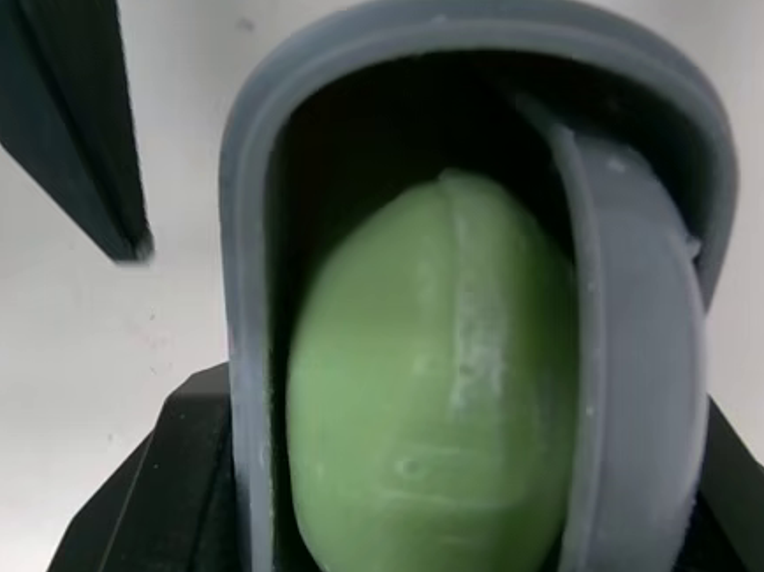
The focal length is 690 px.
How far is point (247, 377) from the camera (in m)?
0.06
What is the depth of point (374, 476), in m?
0.06
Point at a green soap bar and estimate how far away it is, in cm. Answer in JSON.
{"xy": [435, 359], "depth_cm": 5.3}
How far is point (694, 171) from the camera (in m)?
0.07
